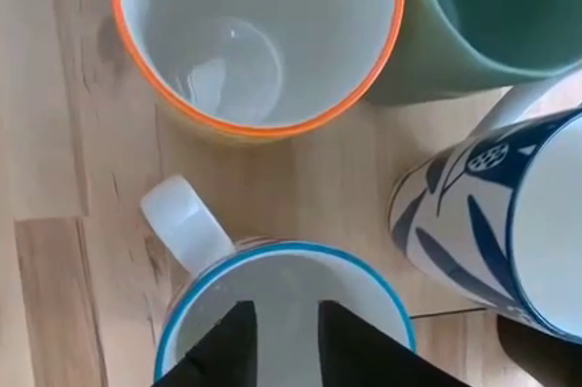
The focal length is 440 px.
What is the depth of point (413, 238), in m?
0.208
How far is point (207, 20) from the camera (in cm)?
22.4
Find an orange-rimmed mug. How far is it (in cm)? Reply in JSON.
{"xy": [256, 68], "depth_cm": 23.1}
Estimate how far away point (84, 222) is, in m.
0.269
